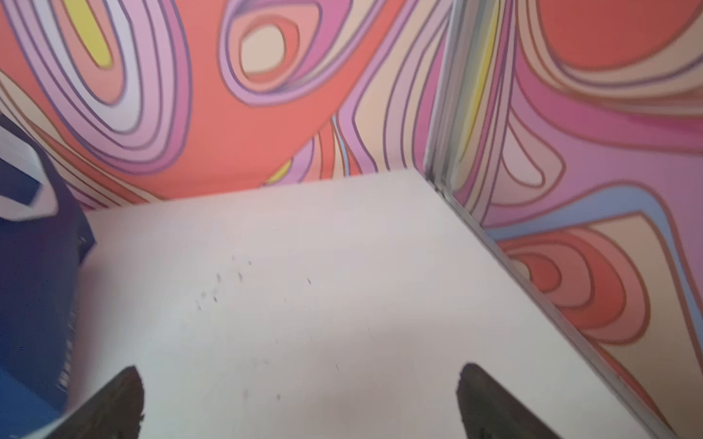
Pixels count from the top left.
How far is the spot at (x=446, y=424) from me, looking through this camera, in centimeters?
Roughly 25.9cm
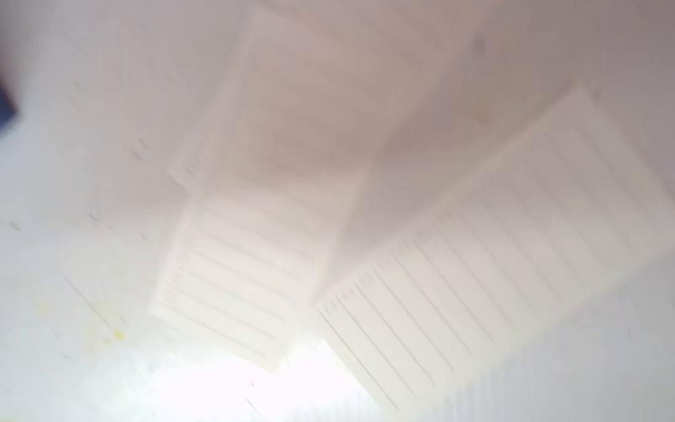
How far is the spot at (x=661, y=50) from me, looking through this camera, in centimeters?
Roughly 19.8cm
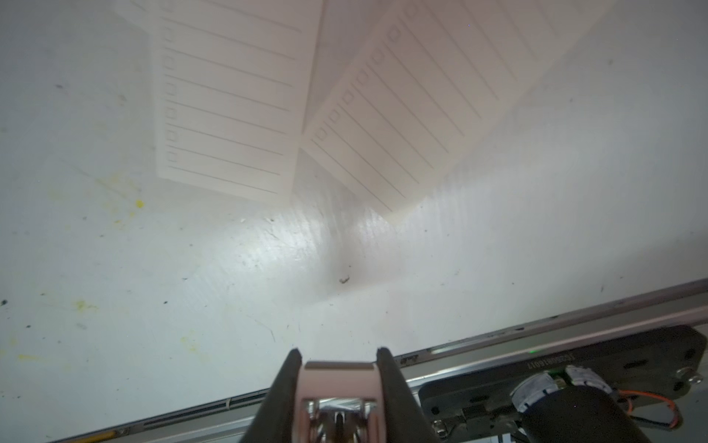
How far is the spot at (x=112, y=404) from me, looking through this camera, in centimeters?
Roughly 21.4cm
